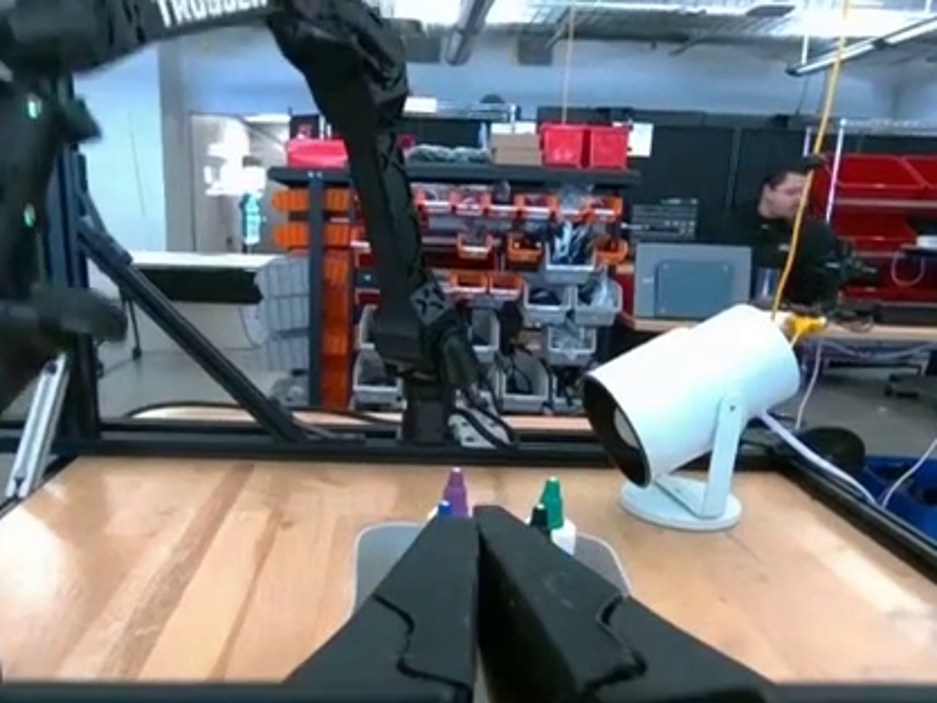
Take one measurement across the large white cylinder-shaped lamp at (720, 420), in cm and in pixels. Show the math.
True size ~ 16.0 cm
Edges: (616, 463), (799, 388)
Apparent size = sqrt((799 - 616)**2 + (463 - 388)**2) = 198 px
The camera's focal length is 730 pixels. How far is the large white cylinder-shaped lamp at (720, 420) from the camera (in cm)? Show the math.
Depth = focal length * true size / apparent size = 730 * 16.0 / 198 = 59.0 cm
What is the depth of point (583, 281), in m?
2.245
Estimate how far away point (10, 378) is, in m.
0.399
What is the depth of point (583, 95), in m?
4.531
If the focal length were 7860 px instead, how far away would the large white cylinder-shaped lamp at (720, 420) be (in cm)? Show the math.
Depth = focal length * true size / apparent size = 7860 * 16.0 / 198 = 635.2 cm
